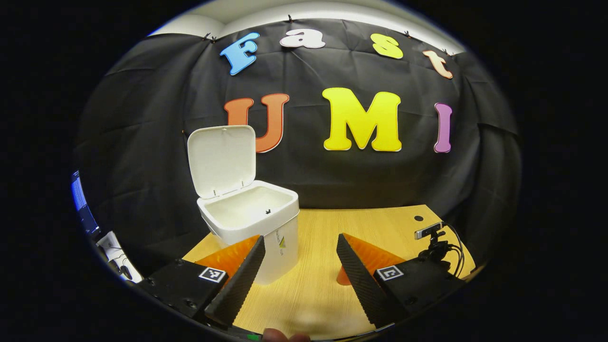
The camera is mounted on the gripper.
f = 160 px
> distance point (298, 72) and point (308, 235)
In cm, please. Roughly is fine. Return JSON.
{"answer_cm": 79}
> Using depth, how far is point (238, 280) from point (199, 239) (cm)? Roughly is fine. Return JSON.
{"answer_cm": 91}
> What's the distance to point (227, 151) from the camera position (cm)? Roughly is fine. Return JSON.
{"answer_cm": 34}
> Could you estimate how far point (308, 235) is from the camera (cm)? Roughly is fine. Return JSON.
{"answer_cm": 57}
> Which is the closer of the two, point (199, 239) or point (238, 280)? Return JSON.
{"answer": "point (238, 280)"}
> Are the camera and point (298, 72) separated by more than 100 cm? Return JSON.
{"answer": false}
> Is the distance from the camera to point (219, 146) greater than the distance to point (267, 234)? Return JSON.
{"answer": true}
